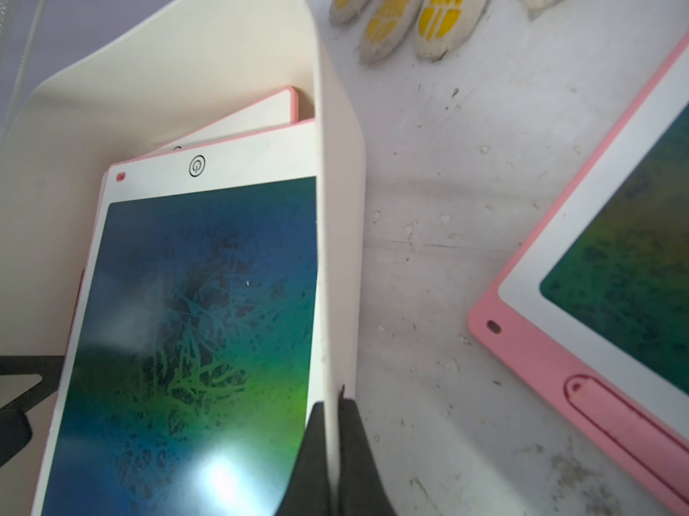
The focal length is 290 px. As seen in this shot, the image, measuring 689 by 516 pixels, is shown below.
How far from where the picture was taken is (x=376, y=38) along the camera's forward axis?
0.511 ft

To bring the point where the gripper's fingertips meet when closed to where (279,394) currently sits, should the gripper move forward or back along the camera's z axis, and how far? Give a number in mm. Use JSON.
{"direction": "forward", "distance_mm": 24}

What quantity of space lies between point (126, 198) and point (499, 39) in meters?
0.23

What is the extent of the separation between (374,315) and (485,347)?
0.05 m

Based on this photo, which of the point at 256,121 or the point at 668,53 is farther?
the point at 256,121

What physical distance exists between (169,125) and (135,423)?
176mm

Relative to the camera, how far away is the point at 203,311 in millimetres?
146

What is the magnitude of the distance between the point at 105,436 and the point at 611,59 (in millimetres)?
281

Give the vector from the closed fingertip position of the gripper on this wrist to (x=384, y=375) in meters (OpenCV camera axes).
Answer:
(0.022, 0.000, 0.036)

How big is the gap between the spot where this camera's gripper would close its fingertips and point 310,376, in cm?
2.2

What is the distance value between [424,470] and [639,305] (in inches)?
3.50

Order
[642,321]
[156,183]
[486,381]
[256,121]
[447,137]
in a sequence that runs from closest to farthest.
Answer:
[642,321]
[486,381]
[447,137]
[256,121]
[156,183]

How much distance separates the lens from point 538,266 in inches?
4.07

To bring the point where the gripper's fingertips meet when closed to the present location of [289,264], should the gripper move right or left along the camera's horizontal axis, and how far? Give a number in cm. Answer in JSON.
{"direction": "left", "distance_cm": 2.1}

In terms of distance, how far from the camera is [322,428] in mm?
80

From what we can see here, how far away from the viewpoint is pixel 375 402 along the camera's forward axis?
13.2cm

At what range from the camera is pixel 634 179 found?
93mm

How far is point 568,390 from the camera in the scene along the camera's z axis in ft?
0.31

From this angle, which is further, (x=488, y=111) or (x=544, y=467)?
(x=488, y=111)

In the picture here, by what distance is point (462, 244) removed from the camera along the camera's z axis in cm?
12.0

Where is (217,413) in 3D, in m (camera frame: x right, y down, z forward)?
(-0.059, 0.067, 0.132)

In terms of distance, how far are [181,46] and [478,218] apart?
15.4cm

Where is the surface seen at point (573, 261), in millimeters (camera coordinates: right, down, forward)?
(74, 1, 98)

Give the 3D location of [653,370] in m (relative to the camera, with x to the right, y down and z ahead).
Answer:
(0.085, 0.029, 0.085)

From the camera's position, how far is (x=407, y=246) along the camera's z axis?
0.13m

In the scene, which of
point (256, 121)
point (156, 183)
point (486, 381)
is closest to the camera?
point (486, 381)

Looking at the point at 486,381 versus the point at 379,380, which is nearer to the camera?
the point at 486,381
